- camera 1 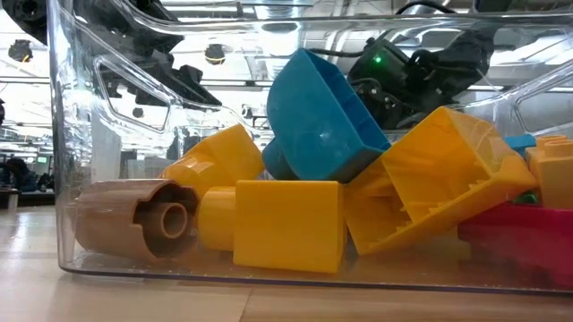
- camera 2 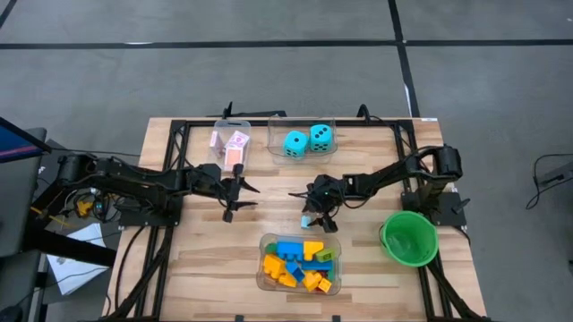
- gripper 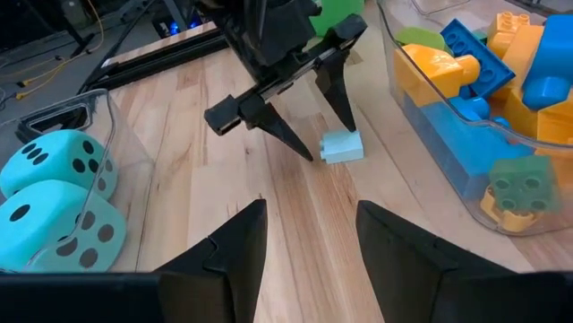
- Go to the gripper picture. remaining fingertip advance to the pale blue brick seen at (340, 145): 19.5 centimetres
